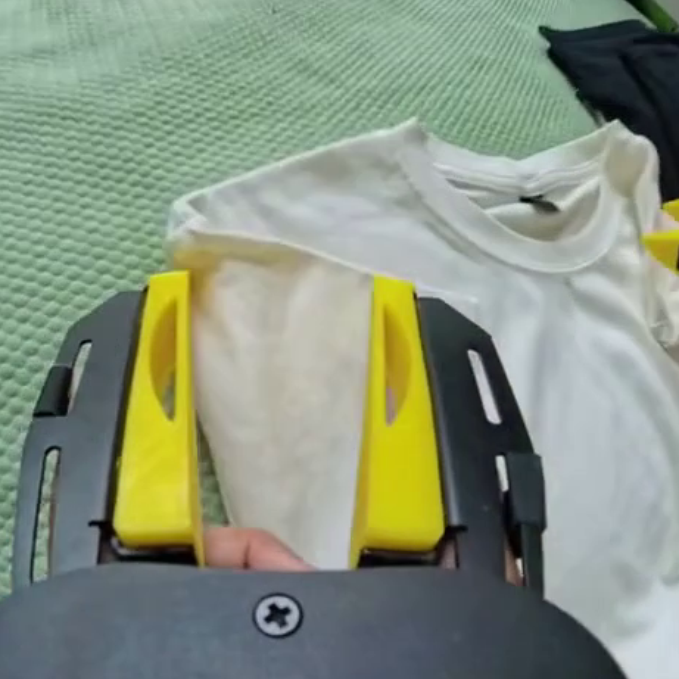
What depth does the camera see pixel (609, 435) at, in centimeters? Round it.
24 cm from the camera.
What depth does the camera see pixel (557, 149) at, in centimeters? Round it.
29 cm from the camera.
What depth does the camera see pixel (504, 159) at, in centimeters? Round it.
27 cm from the camera.
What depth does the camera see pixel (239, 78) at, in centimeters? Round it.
23 cm from the camera.
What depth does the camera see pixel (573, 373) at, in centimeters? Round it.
25 cm from the camera.
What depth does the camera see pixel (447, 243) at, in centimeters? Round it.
24 cm from the camera.
